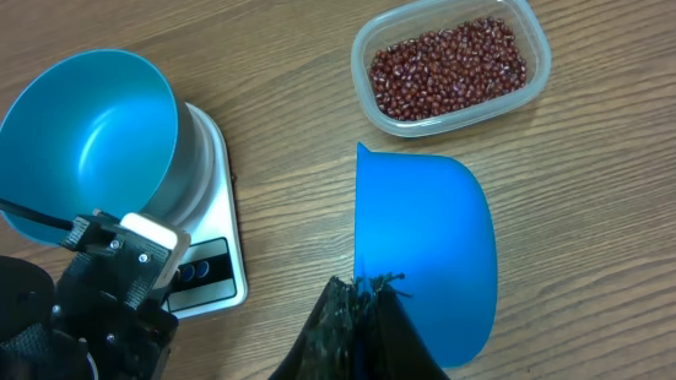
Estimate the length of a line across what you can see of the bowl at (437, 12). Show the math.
Physical span ≈ 16.2 cm
Edge pixels: (356, 90), (543, 31)
Span in pixels = √((543 − 356)² + (90 − 31)²) = 196 px
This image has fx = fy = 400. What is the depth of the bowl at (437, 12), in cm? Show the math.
Depth = focal length × physical span ÷ span in pixels = 400 × 16.2 ÷ 196 = 33.1 cm
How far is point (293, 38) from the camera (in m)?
0.442
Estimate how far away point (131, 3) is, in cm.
48.7
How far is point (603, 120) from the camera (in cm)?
37.4
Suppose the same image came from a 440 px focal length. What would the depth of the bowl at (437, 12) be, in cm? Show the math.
Depth = focal length × physical span ÷ span in pixels = 440 × 16.2 ÷ 196 = 36.4 cm
